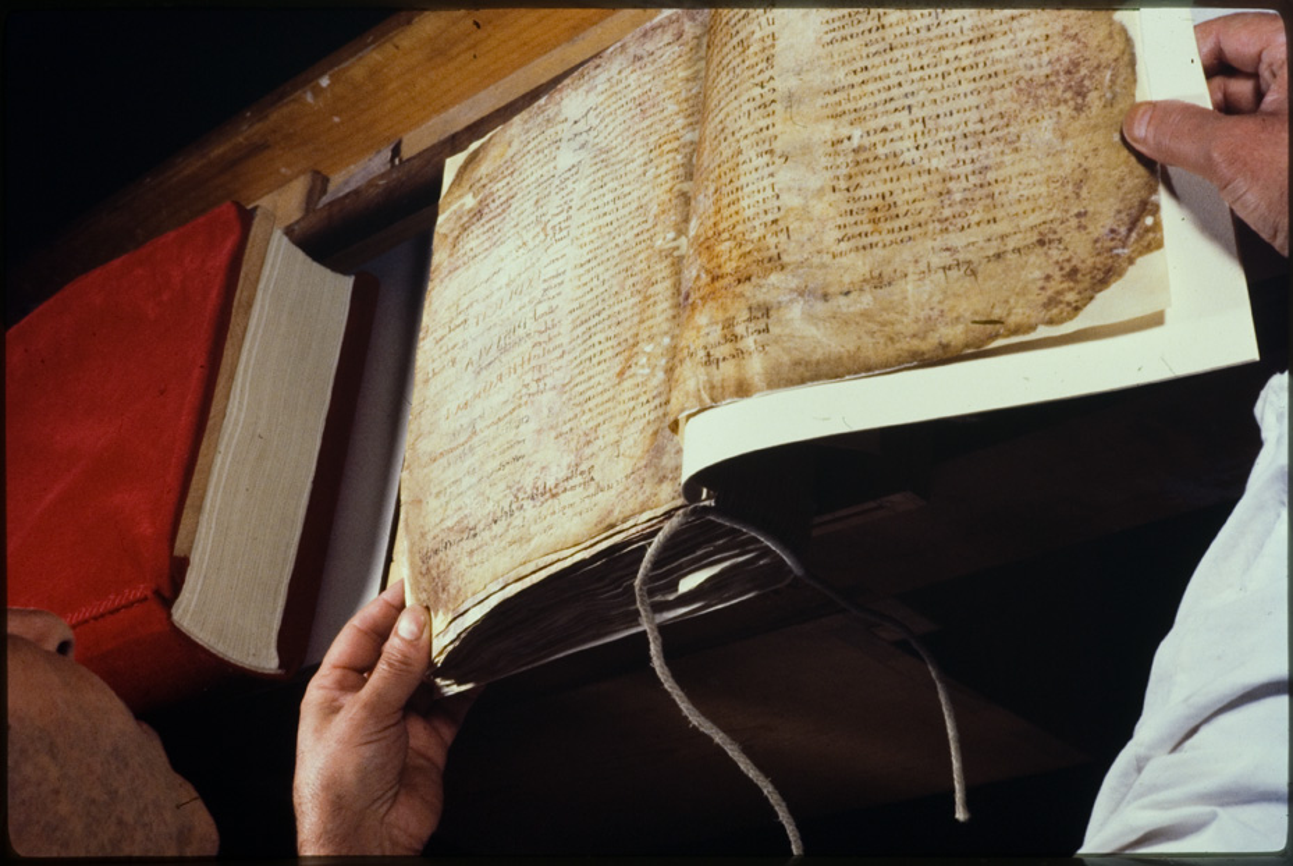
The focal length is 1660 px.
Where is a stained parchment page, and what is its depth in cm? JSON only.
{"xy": [556, 326], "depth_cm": 75.1}
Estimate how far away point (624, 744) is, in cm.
95.9
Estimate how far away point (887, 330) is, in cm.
60.1
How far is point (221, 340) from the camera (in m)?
0.90
